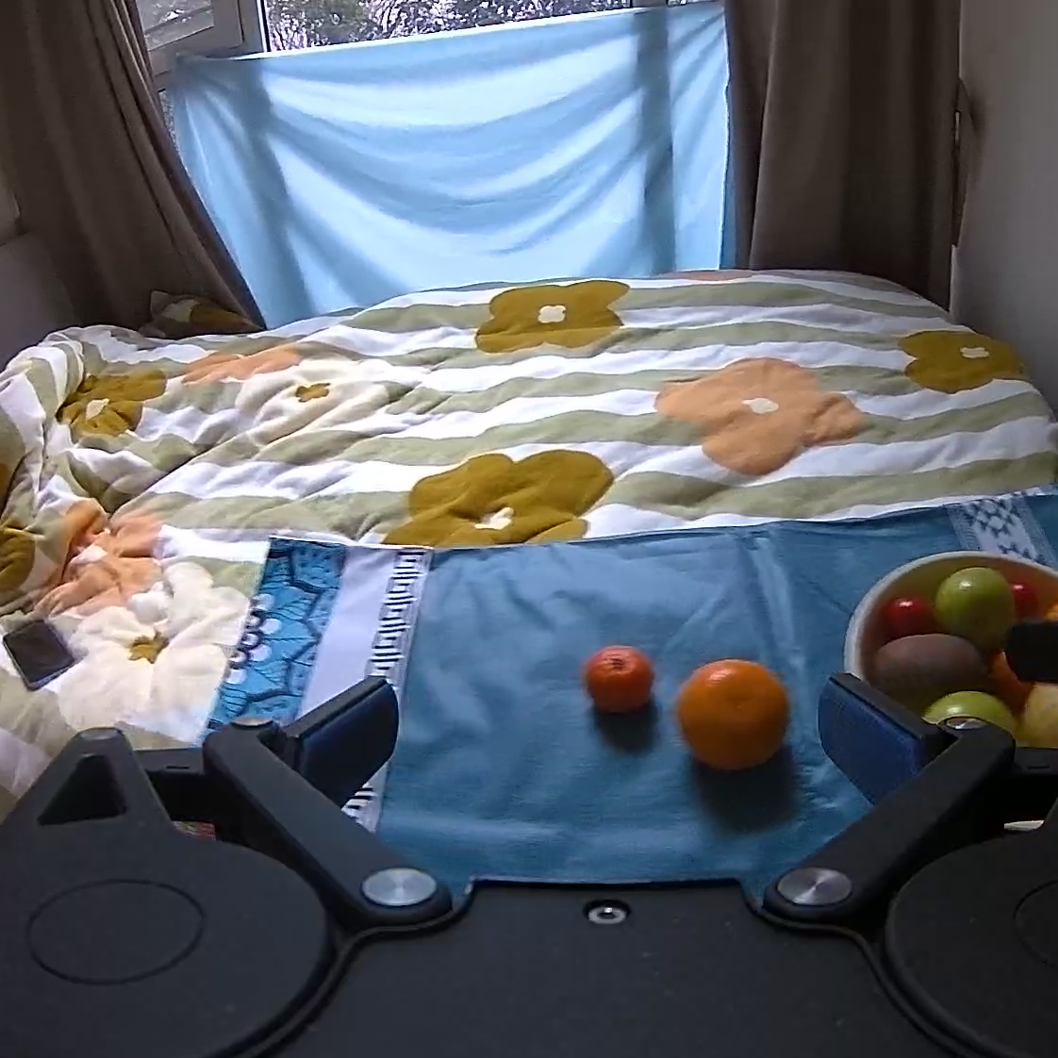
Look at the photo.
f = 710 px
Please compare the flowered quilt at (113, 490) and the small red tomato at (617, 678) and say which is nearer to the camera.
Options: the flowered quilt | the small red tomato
the small red tomato
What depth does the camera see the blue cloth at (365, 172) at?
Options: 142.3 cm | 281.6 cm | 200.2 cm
142.3 cm
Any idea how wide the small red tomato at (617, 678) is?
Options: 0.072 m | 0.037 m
0.037 m
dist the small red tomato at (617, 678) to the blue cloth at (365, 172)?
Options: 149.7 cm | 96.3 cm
149.7 cm
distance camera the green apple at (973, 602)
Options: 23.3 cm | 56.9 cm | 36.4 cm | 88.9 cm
36.4 cm
